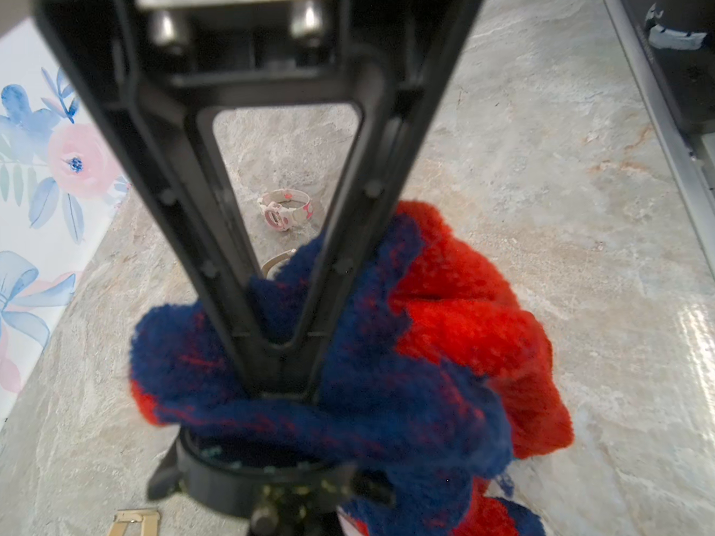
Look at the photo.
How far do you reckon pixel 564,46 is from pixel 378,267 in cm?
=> ~39.5 cm.
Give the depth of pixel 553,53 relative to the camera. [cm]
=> ~36.2 cm.
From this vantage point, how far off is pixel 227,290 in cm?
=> ~6.7 cm.
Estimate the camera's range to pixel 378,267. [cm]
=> ~6.6 cm.
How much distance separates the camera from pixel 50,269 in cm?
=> ~49.9 cm.
